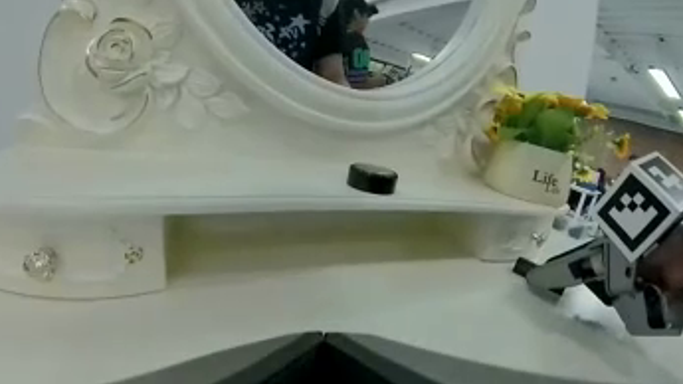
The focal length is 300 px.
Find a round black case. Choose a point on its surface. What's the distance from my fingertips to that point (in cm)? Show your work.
Where the fingertips would meet: pixel (337, 323), depth ≈ 11.0 cm
Round black case: pixel (369, 179), depth ≈ 27.8 cm
Forward = object depth − fingertip depth = 27.8 − 11.0 = 16.8 cm
Right of the fingertips ≈ 4.1 cm
Down from the fingertips ≈ -6.0 cm
Total distance = √(forward² + right² + down²) = √(16.8² + 4.1² + (-6.0)²) = 18.3 cm
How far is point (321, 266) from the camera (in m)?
0.313
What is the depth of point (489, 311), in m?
0.270
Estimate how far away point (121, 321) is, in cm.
18.4
